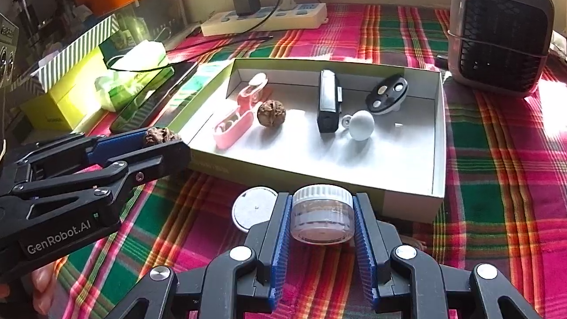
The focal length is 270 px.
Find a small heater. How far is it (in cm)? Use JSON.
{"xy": [501, 25], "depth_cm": 21.0}
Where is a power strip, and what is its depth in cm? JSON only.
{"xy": [305, 15], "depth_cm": 43.7}
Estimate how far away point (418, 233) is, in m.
0.170
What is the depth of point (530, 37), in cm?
19.7
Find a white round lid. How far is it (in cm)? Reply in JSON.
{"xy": [254, 206], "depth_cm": 16.7}
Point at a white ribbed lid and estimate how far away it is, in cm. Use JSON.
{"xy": [320, 190], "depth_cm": 10.9}
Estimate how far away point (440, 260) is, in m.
0.153
